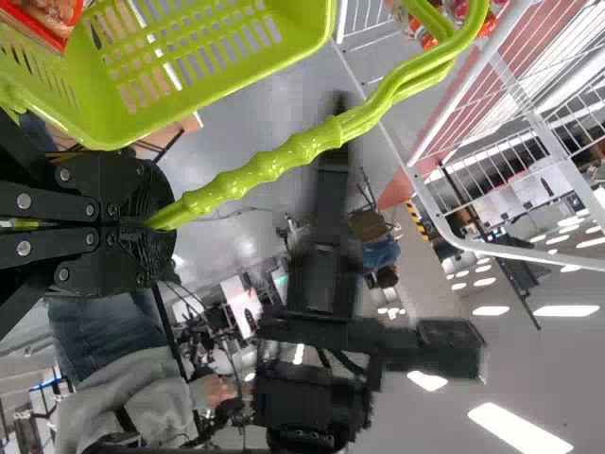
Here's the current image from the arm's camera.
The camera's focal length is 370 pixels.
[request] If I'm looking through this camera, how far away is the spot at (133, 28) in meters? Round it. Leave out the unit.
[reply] 0.32
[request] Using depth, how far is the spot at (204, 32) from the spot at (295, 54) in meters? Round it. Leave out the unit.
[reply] 0.09
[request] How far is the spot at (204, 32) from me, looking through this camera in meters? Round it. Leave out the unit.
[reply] 0.33
